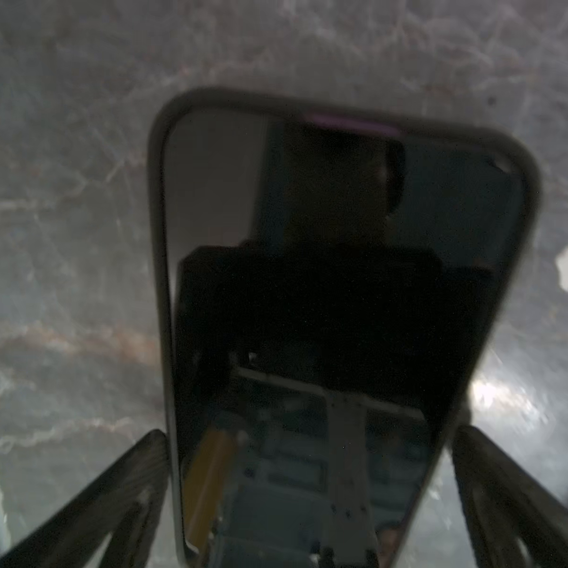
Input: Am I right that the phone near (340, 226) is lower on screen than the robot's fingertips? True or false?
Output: false
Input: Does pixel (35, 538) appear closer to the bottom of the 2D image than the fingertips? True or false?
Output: true
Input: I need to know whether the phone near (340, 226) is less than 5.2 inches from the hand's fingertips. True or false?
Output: true
